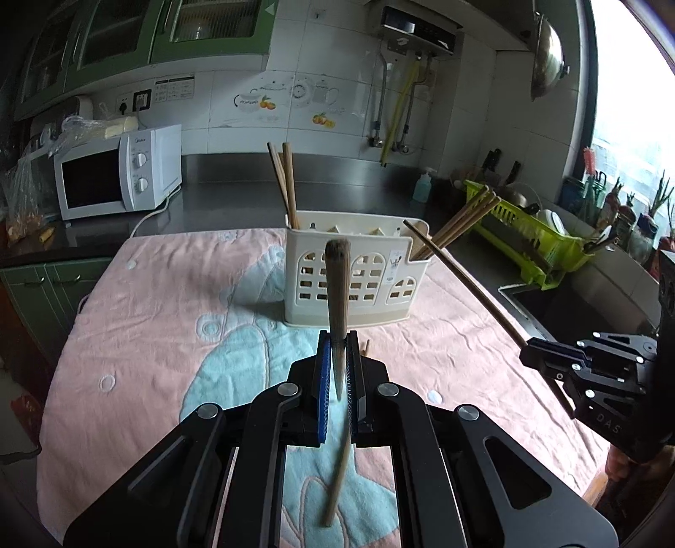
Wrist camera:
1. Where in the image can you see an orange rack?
I don't see any orange rack in this image.
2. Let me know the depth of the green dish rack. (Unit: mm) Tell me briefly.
It's 579 mm away.
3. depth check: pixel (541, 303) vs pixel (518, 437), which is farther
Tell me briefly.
I think pixel (541, 303).
